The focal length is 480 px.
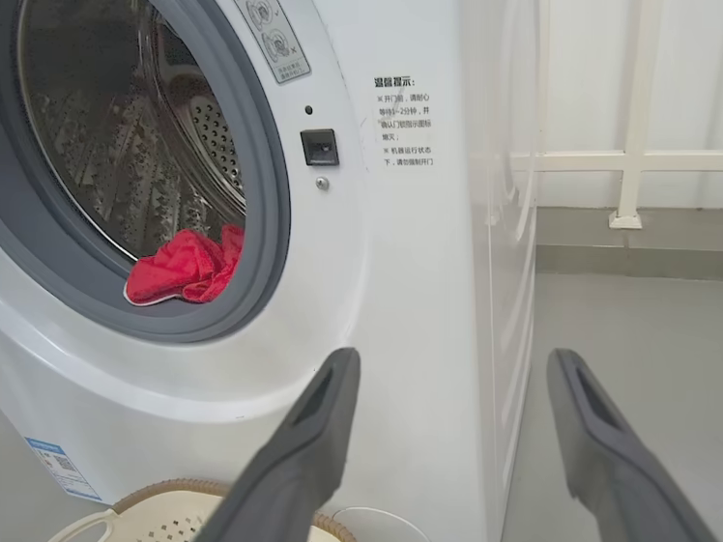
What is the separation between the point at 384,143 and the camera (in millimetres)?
254

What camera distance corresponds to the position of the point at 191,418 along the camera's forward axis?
456mm

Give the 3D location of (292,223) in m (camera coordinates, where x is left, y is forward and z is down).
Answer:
(0.045, 0.327, -0.032)

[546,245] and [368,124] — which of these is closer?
[368,124]

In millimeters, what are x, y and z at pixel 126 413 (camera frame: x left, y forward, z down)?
(227, 491, 139)

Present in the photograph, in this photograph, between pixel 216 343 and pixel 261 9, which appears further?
pixel 216 343

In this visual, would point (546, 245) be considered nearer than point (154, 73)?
No

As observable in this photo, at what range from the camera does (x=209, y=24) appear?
28.1 cm

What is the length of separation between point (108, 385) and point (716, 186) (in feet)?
3.694

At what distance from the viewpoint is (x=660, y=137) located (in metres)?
0.888

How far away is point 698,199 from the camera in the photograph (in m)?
0.936

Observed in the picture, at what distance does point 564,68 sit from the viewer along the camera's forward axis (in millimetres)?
884

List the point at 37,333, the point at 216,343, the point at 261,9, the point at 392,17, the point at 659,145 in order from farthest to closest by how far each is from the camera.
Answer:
the point at 659,145 → the point at 37,333 → the point at 216,343 → the point at 261,9 → the point at 392,17

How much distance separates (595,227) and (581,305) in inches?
8.63

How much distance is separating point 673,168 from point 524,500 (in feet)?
2.356

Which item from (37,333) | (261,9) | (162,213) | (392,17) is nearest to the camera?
(392,17)

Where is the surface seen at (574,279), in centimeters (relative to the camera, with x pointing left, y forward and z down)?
(-43.6, 91.9, 1.7)

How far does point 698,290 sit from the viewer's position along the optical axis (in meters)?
0.796

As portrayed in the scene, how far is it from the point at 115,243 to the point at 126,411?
16.8 cm

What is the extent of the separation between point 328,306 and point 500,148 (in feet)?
0.535

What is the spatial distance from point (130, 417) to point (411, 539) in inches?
11.66

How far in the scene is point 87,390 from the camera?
1.627 feet

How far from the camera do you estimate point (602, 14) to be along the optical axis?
0.818 meters
